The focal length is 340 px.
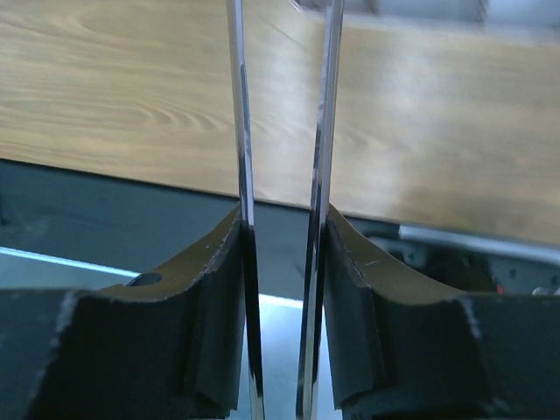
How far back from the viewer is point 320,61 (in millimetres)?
271

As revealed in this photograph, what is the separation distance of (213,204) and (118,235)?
125 millimetres

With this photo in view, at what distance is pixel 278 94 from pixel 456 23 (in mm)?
137

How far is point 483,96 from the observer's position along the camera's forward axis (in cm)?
26.7

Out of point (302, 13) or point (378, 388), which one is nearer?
point (378, 388)

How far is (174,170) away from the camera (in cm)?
33.4

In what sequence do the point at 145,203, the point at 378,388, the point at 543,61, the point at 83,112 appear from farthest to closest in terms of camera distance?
the point at 145,203 → the point at 83,112 → the point at 543,61 → the point at 378,388

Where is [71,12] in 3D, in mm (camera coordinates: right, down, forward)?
(-174, -163, 277)

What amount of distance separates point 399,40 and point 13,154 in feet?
1.260

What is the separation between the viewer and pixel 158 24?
0.272 m

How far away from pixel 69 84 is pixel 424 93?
1.014ft

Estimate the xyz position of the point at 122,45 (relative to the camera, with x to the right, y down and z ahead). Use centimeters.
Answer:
(-13.6, -14.0, 28.4)

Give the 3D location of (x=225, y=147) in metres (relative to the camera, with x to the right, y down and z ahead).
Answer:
(-0.054, -0.060, 0.316)

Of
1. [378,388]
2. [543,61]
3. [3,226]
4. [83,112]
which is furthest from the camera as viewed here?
[3,226]

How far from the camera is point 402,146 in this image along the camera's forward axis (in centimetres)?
29.4

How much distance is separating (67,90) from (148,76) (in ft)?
0.268

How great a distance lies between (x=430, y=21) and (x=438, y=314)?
0.254 meters

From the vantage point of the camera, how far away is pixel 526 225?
31.3 cm

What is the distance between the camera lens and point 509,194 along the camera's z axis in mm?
302

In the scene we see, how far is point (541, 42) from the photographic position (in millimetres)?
245

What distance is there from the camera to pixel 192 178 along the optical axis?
0.336m

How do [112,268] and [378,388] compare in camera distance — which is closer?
[378,388]

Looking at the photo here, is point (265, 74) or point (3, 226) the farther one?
point (3, 226)
